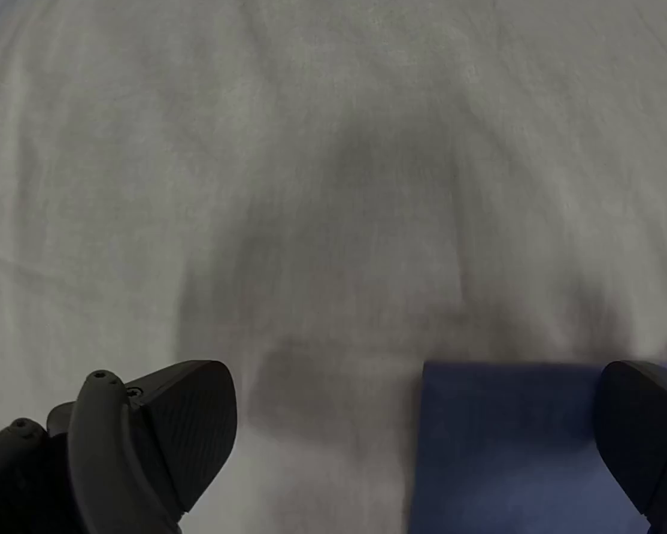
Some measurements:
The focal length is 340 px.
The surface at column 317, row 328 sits 11.1 centimetres from the camera.
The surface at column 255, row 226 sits 12.3 centimetres from the camera.
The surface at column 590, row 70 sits 11.6 centimetres from the camera.
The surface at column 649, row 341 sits 8.8 centimetres from the camera.
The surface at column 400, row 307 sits 10.8 centimetres from the camera.
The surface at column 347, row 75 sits 13.2 centimetres from the camera.
